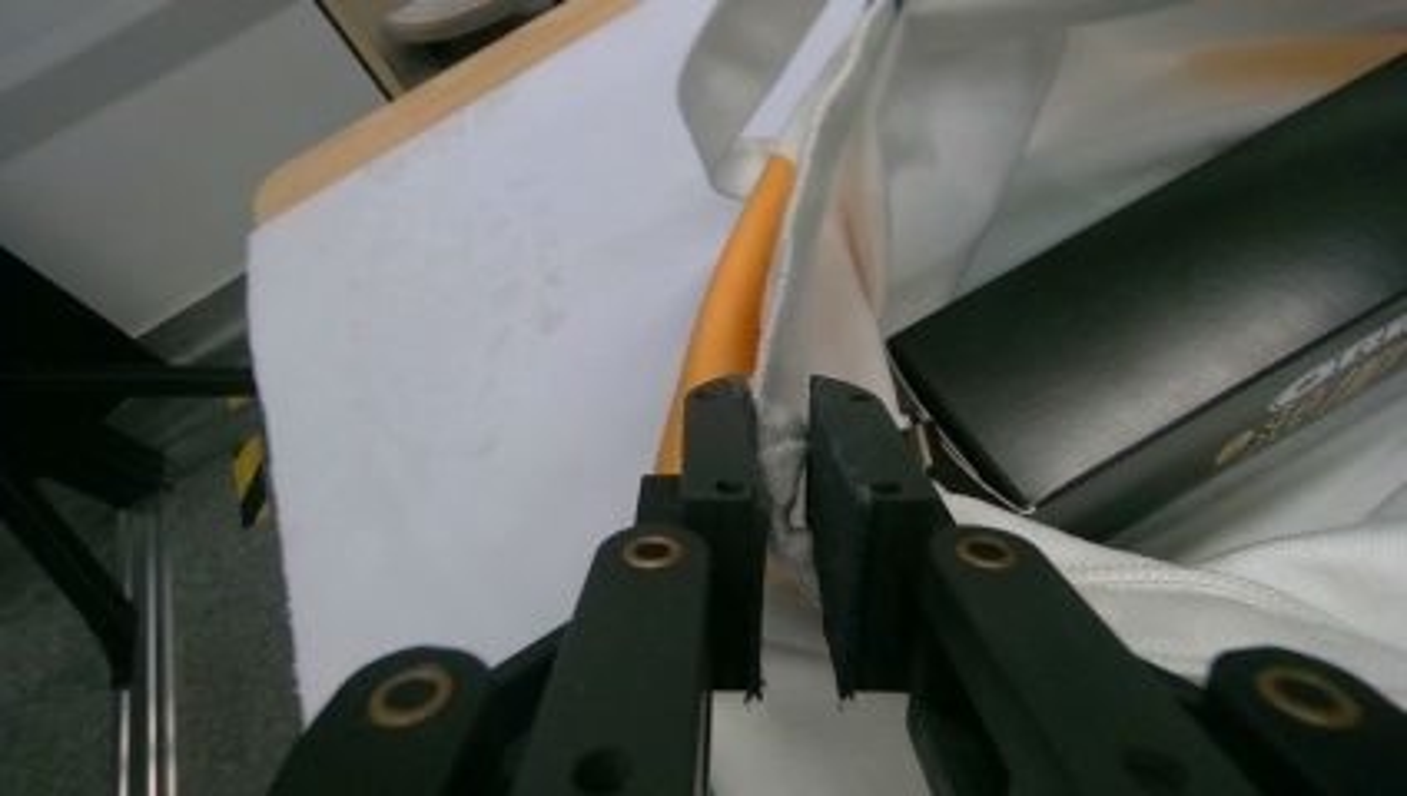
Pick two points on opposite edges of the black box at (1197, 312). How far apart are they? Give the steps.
Actual span ≈ 6.1 cm
Endpoints: (1137, 204), (1269, 441)
Apparent span = √((1269 - 1137)² + (441 - 204)²) = 271 px
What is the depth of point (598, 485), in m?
0.226
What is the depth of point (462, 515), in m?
0.234
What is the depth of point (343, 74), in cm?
121.7
